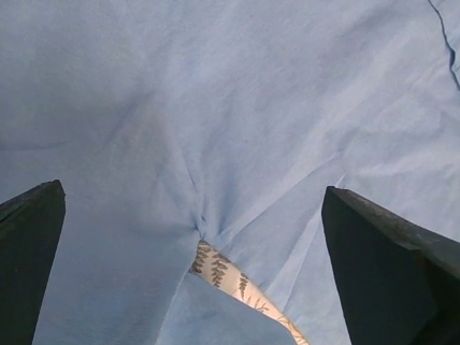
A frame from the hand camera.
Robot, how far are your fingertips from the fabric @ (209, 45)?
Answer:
around 123 millimetres
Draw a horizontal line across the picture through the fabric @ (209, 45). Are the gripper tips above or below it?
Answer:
below
